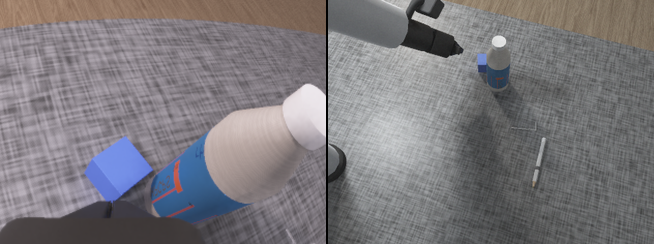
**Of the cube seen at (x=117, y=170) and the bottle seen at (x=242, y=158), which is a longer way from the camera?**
cube

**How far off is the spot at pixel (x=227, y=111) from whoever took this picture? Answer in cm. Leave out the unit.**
34.1

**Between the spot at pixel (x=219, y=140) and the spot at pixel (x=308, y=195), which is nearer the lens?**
spot at pixel (x=219, y=140)

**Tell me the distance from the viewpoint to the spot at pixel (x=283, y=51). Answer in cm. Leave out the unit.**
48.1

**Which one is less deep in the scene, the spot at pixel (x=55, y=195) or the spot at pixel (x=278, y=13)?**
spot at pixel (x=55, y=195)

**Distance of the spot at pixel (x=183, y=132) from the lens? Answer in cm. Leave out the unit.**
29.7

